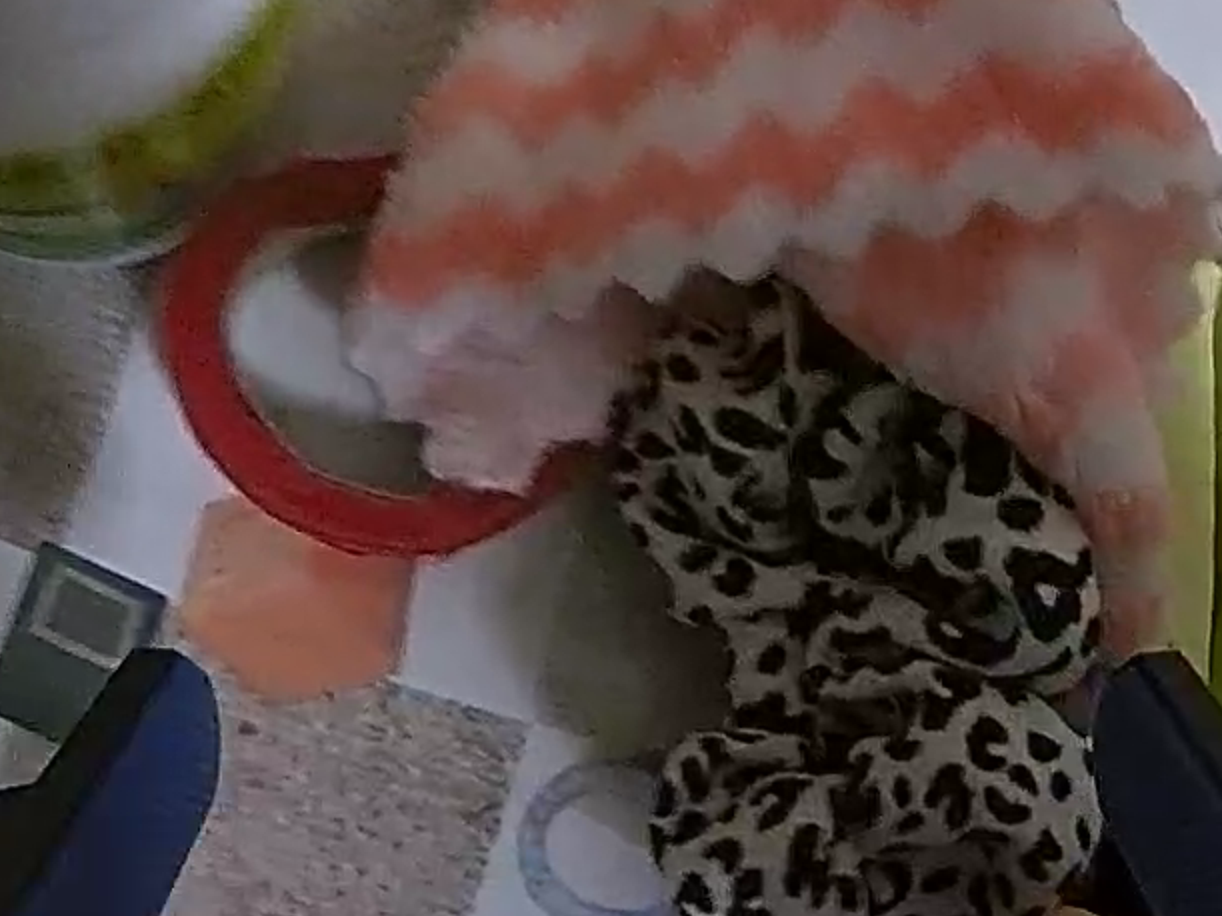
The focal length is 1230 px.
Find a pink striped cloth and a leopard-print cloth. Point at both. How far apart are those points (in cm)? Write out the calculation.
Pink striped cloth: at (849, 65), depth ~ 12.7 cm
Leopard-print cloth: at (893, 797), depth ~ 12.3 cm
Difference in the image plane ~ 7.8 cm
Depth difference = 12.7 - 12.3 = 0.4 cm
Total distance = sqrt(difference in the image plane**2 + depth difference**2) = sqrt(7.8**2 + 0.4**2) = 7.8 cm
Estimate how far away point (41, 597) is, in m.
0.146
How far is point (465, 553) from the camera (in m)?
0.163
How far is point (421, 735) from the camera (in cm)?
15.6
